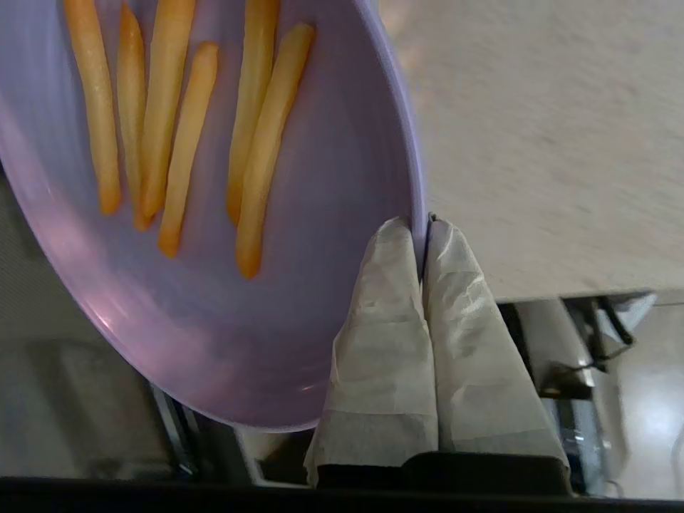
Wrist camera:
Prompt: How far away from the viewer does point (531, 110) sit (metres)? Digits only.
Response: 0.225

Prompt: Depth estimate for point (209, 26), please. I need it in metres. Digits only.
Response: 0.162

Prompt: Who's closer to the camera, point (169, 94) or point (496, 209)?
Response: point (169, 94)

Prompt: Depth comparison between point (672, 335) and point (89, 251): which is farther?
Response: point (672, 335)

